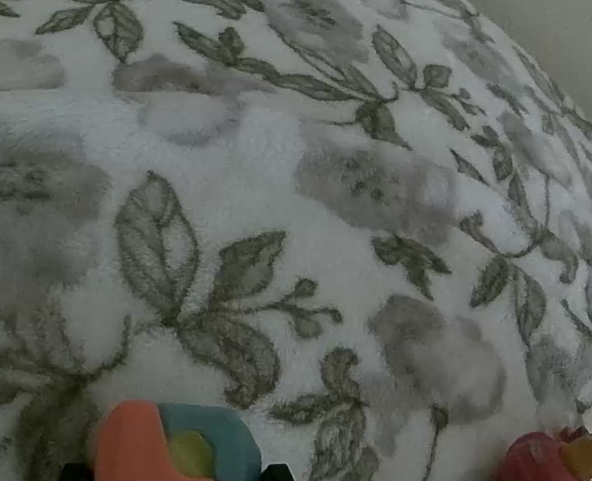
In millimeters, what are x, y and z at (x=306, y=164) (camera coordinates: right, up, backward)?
(5, 28, -179)

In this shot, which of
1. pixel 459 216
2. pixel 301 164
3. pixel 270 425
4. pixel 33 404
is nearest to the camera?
pixel 33 404

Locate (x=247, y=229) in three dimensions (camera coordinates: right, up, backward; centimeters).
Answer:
(-1.6, 0.3, -16.0)

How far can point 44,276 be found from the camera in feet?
0.407

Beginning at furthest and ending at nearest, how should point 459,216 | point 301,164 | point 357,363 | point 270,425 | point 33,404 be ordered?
point 459,216 > point 301,164 > point 357,363 > point 270,425 > point 33,404

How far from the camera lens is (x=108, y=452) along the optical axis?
93 millimetres

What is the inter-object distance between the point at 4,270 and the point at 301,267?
93 mm

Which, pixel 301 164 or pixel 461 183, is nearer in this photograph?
pixel 301 164

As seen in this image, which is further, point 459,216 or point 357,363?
point 459,216

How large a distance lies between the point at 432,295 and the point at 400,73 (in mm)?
129

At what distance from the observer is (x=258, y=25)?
0.222 m

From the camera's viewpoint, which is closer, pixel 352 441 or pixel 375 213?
pixel 352 441

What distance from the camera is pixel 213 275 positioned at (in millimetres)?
147

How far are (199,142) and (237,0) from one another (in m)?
0.112

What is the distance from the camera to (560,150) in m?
0.307

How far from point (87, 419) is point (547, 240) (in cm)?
22.5

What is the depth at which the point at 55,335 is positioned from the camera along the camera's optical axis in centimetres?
11.8

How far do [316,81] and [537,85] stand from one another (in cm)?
23.3

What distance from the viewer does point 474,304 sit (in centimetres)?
19.2

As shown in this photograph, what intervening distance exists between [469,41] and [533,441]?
0.898ft

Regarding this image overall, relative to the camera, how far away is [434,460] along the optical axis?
0.153 m

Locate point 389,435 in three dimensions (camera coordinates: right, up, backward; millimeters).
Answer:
(33, -61, -149)

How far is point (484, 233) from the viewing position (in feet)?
0.674
